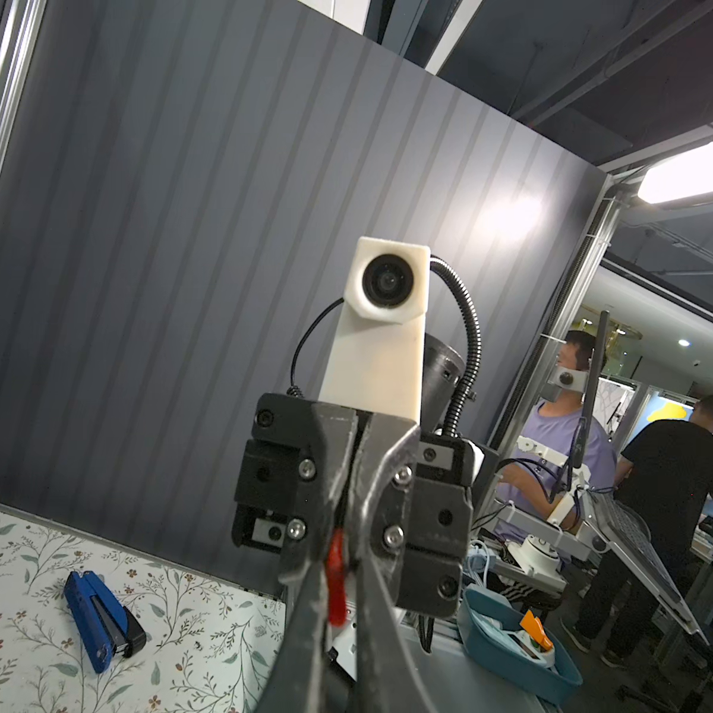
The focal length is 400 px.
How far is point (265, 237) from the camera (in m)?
0.714
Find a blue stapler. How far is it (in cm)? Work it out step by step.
Pixel: (110, 630)
Opposite edges: (74, 571), (121, 652)
Apparent span = sqrt((121 - 74)^2 + (652 - 571)^2) = 94 px
True span: about 13.6 cm
Distance from the camera = focal length * true span / apparent span = 400 * 13.6 / 94 = 57.9 cm
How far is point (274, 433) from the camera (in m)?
0.176
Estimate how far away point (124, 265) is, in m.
0.704
